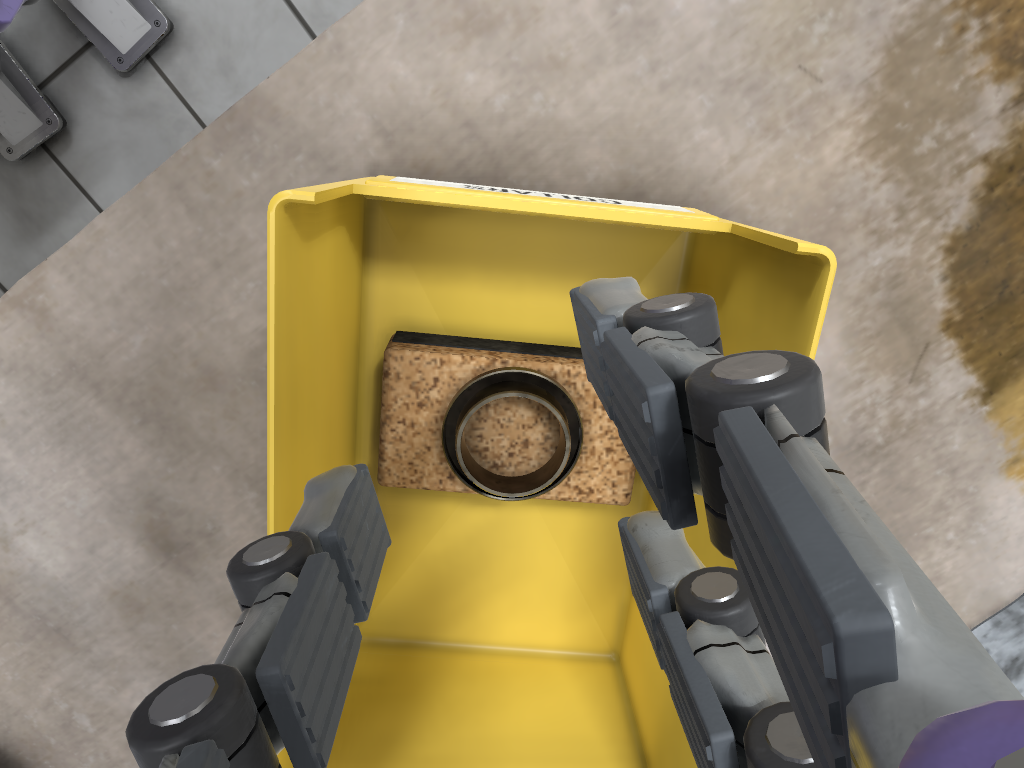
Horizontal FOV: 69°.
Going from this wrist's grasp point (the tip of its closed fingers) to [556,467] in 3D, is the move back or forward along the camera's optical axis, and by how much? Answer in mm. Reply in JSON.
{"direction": "forward", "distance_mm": 157}

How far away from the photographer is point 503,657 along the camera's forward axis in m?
0.374

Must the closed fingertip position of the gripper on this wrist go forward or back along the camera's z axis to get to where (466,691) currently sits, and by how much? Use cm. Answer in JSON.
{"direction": "forward", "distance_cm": 20.5}

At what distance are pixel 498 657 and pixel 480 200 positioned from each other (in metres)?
0.236

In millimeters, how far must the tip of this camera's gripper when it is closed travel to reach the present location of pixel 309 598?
41

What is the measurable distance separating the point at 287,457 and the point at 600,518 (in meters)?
0.178

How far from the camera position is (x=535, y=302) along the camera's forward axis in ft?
1.055

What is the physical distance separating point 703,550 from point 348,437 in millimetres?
154

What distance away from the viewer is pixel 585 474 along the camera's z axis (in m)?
0.317

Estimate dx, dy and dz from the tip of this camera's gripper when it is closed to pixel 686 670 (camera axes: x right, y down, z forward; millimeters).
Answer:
(32, 19, -25)

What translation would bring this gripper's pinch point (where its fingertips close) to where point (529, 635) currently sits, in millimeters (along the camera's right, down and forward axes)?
(13, 101, 232)

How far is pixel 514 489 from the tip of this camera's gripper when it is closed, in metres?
0.161

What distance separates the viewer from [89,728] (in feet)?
1.287

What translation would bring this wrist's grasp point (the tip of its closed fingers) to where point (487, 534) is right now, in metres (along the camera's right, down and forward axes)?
(-0.008, 0.046, 0.213)

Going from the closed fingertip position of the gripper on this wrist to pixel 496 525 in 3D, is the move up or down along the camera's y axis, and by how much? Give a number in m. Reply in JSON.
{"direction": "down", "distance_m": 0.041}

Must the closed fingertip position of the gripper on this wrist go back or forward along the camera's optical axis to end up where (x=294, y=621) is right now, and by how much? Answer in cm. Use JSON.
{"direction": "back", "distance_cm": 3.6}

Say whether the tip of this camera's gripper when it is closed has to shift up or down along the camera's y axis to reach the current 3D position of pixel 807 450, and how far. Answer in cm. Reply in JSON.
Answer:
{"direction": "up", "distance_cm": 2.1}

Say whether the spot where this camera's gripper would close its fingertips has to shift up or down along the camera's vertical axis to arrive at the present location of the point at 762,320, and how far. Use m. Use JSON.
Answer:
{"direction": "up", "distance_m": 0.047}

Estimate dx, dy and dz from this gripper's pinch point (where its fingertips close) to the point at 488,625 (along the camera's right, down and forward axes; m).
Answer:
(-0.008, 0.095, 0.229)

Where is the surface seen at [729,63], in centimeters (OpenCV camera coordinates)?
(8.7, -12.8, 29.7)
